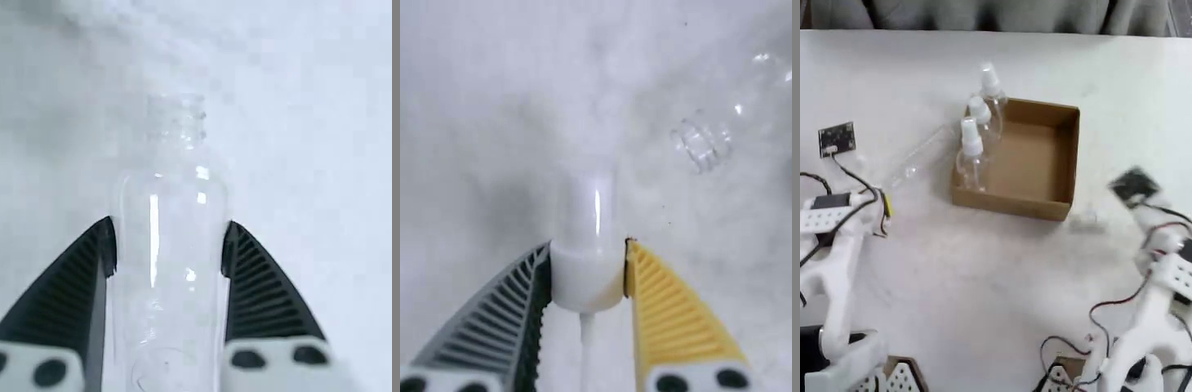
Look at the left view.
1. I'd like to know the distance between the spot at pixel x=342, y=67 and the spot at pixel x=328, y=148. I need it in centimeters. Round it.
Roughly 4cm
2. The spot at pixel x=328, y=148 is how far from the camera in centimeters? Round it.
Roughly 20cm
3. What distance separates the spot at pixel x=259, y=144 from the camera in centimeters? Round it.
Roughly 19cm
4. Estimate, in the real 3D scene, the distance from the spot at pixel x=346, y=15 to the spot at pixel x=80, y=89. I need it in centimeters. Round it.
Roughly 13cm
